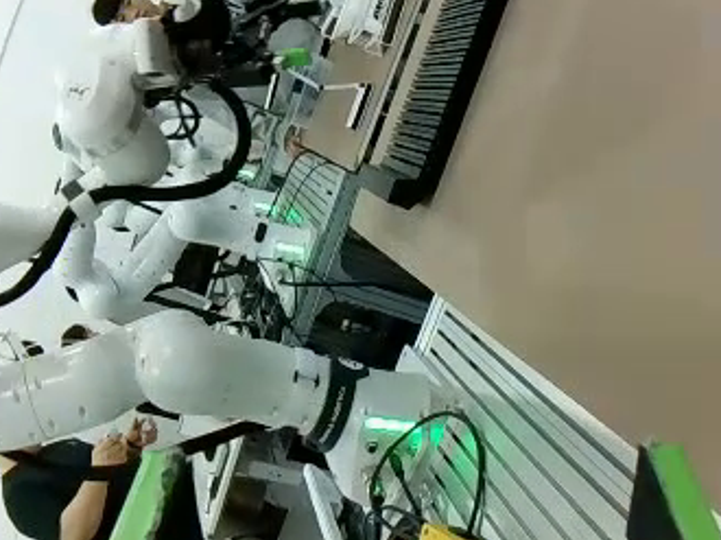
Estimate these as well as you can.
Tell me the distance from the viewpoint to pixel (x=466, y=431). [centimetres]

94.2

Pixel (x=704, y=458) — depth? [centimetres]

36.7

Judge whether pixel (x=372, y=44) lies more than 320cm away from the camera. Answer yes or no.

No

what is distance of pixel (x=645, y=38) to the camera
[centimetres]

54.1

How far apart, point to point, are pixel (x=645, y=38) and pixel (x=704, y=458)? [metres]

0.322

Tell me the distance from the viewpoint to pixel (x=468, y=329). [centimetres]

103.5

